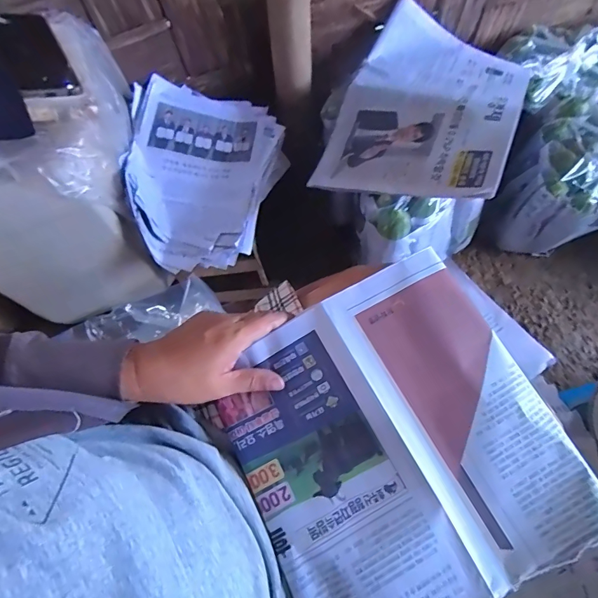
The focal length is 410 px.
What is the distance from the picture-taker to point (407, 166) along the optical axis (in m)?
0.582

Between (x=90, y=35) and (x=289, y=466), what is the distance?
687 mm

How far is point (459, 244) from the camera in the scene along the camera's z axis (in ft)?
2.504

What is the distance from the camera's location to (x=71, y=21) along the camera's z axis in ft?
2.052

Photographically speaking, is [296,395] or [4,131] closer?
[296,395]

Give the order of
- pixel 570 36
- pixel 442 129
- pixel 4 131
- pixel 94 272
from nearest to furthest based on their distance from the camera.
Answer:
pixel 4 131 → pixel 442 129 → pixel 94 272 → pixel 570 36

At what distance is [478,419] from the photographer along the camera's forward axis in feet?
1.105

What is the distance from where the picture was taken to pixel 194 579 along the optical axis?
259 mm

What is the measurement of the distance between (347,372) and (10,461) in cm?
24.4

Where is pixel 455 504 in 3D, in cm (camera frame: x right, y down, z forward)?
(12.7, 16.7, 31.9)

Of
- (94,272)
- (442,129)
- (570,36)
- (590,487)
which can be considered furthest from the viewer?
(570,36)

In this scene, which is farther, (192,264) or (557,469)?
(192,264)

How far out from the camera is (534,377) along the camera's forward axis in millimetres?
690

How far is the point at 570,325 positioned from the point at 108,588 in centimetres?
81.8

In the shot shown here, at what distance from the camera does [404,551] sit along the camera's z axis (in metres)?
0.308

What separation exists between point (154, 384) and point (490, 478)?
0.286m

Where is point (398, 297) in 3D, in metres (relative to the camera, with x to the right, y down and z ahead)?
(0.094, -0.002, 0.378)

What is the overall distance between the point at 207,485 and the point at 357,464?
12.2 cm

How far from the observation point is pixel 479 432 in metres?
0.334

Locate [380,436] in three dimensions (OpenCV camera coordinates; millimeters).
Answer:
(70, 118, 343)

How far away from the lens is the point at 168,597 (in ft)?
0.707

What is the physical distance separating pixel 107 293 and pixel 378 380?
55.1cm

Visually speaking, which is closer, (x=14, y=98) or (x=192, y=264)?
(x=14, y=98)
